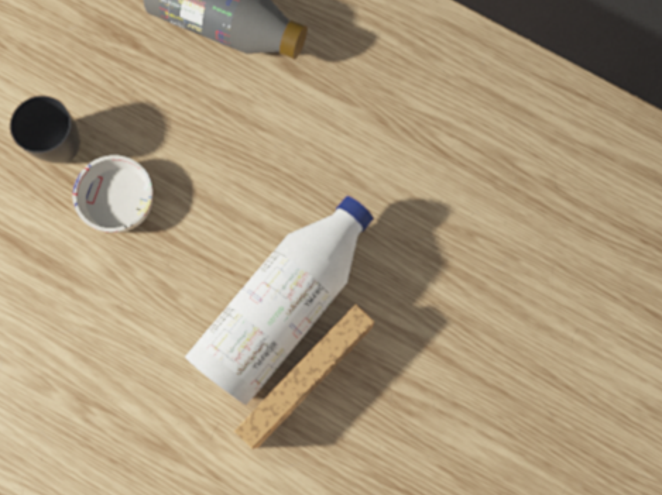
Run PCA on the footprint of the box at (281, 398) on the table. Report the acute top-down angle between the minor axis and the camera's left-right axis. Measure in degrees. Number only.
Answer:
47
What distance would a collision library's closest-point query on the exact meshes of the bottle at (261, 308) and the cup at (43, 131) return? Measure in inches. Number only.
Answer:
7.5
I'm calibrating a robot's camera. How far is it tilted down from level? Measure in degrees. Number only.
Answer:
76
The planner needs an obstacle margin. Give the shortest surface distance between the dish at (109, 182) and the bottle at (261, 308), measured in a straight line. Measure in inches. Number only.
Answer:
4.2
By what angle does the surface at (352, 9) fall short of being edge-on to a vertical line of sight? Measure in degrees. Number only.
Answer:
90
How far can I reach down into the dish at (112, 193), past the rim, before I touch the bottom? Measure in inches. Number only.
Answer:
0.6
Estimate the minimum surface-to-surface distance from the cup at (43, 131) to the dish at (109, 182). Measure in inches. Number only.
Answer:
0.7
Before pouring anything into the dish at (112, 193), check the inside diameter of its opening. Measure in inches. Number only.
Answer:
2.4
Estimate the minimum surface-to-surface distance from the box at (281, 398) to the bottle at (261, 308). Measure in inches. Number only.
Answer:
0.3
